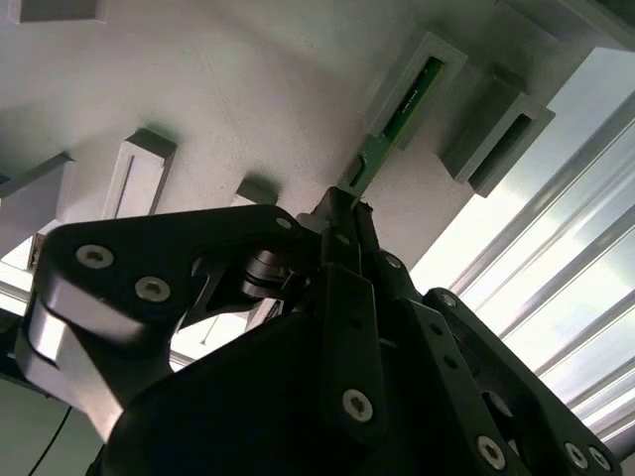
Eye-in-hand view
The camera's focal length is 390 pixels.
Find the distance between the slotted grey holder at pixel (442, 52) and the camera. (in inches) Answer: approximately 4.7 inches
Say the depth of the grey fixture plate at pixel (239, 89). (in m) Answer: approximately 0.150 meters
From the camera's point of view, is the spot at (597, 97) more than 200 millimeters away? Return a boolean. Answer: false
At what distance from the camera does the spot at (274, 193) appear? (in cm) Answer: approximately 17.2 centimeters
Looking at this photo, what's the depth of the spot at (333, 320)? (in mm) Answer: approximately 79 millimeters
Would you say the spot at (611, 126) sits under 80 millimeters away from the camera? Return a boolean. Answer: false
